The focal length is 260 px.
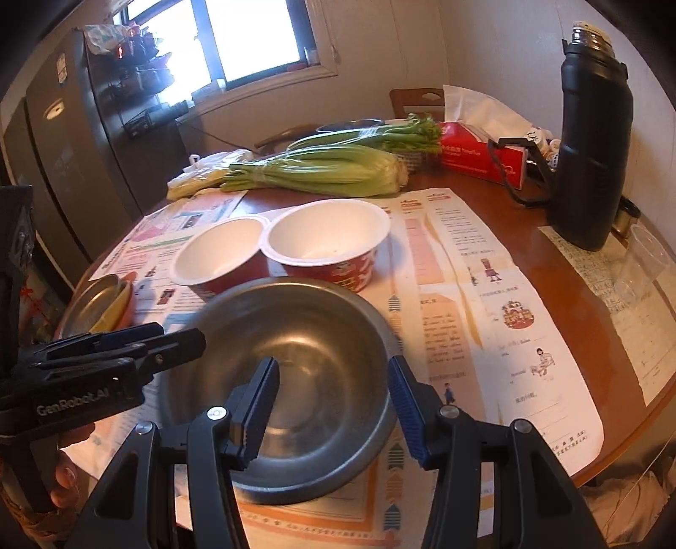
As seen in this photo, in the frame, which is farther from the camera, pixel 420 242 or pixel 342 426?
pixel 420 242

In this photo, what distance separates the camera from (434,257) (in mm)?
237

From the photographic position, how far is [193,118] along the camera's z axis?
103.9 cm

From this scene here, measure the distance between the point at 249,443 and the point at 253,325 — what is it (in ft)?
0.363

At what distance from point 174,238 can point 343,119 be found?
3.831 feet

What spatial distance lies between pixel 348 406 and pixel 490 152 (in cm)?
35.4

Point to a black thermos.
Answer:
[592,139]

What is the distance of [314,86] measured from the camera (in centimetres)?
101.0

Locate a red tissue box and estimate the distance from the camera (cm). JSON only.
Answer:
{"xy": [482, 156], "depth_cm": 32.2}

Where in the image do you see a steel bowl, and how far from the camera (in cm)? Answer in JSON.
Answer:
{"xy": [292, 338], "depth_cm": 17.3}

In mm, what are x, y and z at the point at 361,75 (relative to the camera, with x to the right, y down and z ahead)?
(133, -1128, 967)

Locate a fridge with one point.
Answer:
[72, 148]

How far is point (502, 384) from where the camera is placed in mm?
143

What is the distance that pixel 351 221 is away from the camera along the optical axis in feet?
0.793

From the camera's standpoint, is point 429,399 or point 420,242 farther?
point 420,242

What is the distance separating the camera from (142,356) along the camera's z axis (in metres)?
0.094

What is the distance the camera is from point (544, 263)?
20.9cm

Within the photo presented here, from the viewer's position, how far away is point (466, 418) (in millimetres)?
70

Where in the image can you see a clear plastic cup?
[642,262]

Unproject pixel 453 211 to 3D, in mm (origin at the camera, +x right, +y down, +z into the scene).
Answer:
(151, -107, 294)

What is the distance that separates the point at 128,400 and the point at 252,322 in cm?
10.6

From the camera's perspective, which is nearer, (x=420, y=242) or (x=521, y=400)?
(x=521, y=400)
